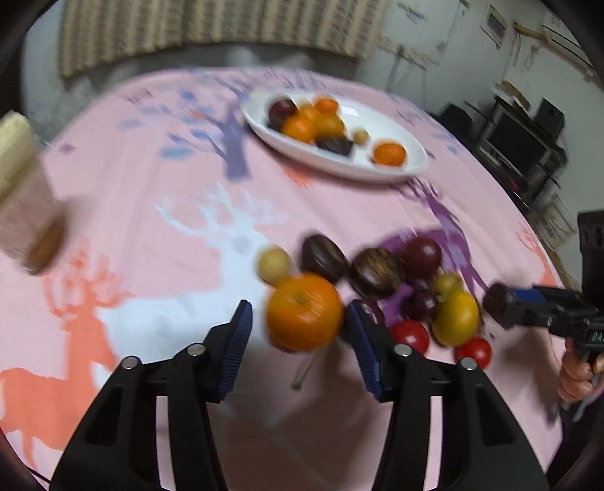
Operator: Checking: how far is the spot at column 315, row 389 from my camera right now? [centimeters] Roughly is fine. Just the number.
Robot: 11
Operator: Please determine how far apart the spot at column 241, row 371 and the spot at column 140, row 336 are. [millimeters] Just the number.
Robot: 64
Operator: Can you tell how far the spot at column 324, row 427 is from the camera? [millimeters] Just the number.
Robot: 99
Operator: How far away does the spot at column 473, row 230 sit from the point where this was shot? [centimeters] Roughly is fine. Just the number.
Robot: 24
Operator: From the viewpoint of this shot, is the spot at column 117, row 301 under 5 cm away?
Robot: No
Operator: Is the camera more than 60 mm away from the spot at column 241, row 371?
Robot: Yes
